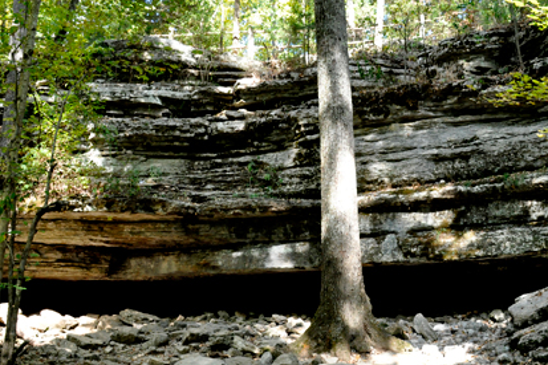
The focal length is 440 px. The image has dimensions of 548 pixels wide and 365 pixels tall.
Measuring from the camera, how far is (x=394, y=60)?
1141cm

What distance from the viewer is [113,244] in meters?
8.99

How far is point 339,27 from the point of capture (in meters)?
6.71

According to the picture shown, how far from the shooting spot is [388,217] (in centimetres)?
827

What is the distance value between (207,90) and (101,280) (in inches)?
197

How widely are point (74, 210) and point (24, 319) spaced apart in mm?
1936

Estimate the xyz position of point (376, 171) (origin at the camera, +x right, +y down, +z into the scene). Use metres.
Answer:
(2.14, -0.22, 9.11)

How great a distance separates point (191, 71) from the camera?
12.0 meters

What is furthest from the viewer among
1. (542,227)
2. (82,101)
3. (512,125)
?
(512,125)

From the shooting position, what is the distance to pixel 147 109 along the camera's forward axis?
1108cm

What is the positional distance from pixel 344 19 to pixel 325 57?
0.71m

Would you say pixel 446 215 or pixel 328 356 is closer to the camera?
pixel 328 356

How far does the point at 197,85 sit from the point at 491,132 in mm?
7154

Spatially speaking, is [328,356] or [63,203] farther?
[63,203]

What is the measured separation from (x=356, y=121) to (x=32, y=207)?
21.5ft

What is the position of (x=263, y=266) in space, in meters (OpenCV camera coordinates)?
(-0.19, 1.61, 8.65)

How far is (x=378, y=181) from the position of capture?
29.7 ft

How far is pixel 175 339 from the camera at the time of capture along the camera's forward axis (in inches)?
284

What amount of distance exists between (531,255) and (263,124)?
6106 mm

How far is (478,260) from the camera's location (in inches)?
298

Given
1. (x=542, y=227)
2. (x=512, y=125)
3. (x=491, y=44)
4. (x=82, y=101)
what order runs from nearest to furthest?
(x=82, y=101), (x=542, y=227), (x=512, y=125), (x=491, y=44)

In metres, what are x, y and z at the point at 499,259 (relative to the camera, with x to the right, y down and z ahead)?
(3.94, 1.34, 7.47)

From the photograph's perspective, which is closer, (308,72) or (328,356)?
(328,356)
